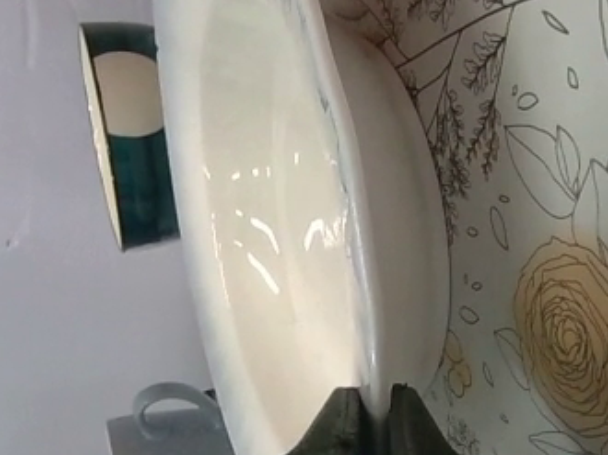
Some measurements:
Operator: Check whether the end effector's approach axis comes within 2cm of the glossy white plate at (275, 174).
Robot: No.
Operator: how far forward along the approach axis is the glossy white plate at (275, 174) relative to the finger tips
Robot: 0.118m.
